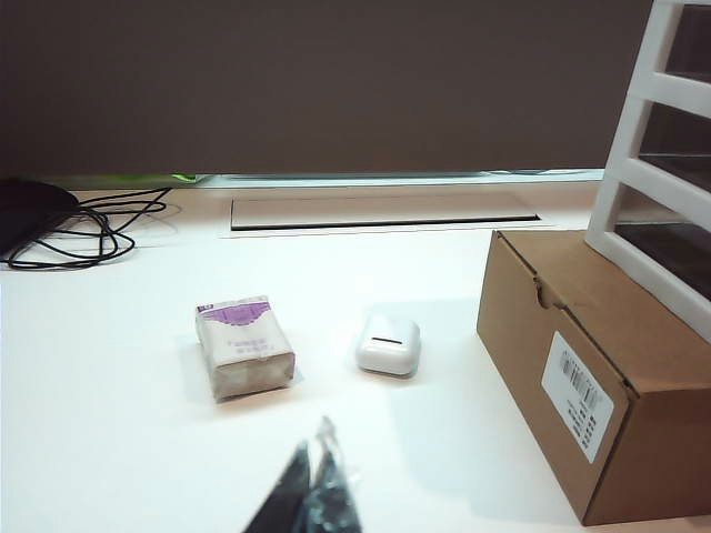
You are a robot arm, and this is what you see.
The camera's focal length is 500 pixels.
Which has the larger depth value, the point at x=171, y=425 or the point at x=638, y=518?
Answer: The point at x=171, y=425.
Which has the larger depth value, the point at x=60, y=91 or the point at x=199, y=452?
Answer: The point at x=60, y=91.
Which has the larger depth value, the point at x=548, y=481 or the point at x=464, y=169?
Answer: The point at x=464, y=169.
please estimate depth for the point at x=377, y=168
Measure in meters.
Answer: 0.668 m.
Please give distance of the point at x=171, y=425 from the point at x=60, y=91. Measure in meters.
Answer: 0.444 m.
